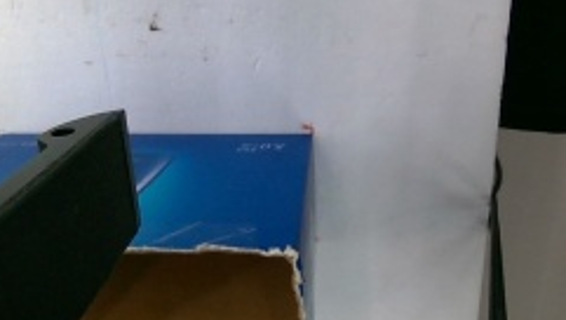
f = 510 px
Q1. How far is the spot at pixel 548,125 to the spot at pixel 400,45? I need it in inches. Just the number.
A1. 7.4

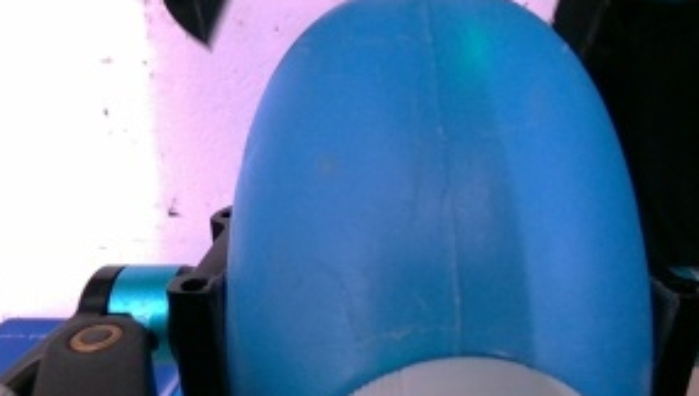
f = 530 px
Q2. How far is the spot at pixel 453,375 to the spot at pixel 20,37? I need it in inches. Just the number.
A2. 14.3

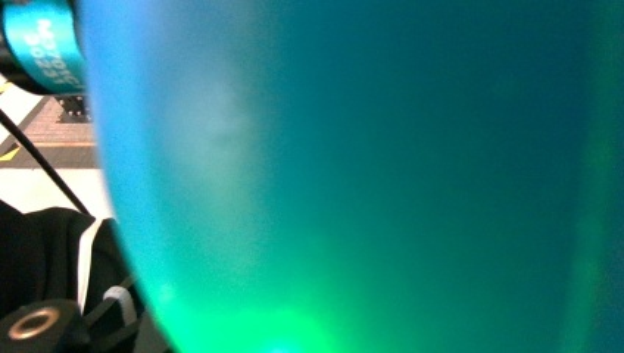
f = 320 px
Q3. How far is the spot at pixel 89,183 to the spot at pixel 58,281? I need it in inches. Just the number.
A3. 37.0

